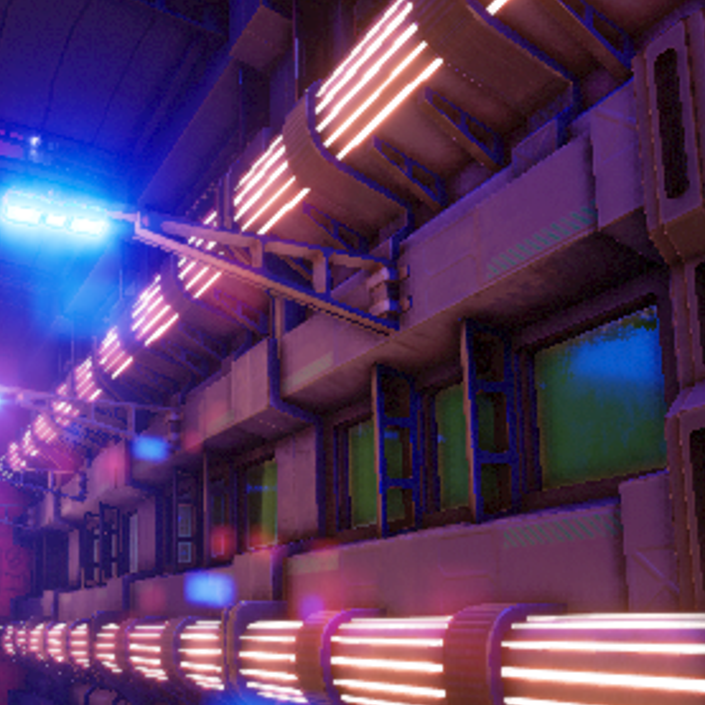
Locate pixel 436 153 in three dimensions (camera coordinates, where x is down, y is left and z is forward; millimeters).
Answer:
(-1562, -598, 7485)

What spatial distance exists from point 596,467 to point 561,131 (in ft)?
7.58

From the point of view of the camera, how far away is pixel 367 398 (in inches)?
328

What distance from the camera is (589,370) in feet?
21.0

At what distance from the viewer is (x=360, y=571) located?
704 cm

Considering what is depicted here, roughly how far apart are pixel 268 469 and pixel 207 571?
1.51 meters

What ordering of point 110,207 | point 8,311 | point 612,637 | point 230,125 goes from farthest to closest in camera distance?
point 8,311 → point 230,125 → point 110,207 → point 612,637

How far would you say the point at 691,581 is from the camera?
14.0ft

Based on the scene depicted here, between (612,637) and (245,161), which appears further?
(245,161)

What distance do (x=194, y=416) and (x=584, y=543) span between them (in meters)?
6.49

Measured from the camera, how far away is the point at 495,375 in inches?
268

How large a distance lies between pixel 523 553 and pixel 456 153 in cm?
347

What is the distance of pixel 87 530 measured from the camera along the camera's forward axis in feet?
54.5

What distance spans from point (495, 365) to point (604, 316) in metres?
0.90

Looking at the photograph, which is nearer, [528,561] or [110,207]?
[528,561]

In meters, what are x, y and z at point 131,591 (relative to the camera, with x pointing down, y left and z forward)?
(3.74, 3.46, 12.03)

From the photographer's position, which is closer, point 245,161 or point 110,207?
point 110,207

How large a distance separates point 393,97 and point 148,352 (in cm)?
596

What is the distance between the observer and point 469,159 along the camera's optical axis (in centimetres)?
747

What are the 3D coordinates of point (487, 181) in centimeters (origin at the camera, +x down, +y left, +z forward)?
(-123, -94, 701)

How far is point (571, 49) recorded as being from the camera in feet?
21.1

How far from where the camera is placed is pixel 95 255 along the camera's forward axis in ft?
52.8

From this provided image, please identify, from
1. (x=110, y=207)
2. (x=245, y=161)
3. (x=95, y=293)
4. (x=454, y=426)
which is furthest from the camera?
(x=95, y=293)
